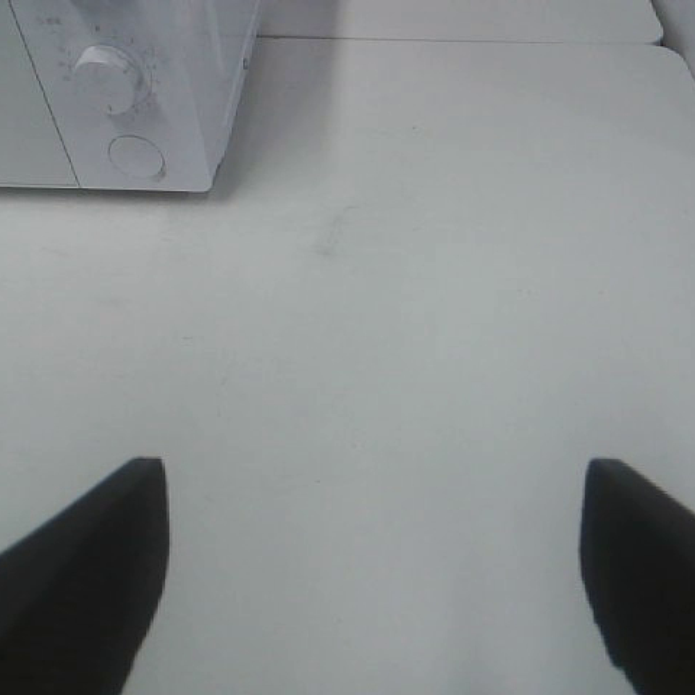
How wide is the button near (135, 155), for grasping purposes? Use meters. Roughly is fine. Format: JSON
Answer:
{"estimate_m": 0.04}
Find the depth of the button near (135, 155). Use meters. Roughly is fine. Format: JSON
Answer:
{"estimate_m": 0.49}
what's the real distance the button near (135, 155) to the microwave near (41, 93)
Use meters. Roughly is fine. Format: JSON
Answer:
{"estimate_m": 0.07}
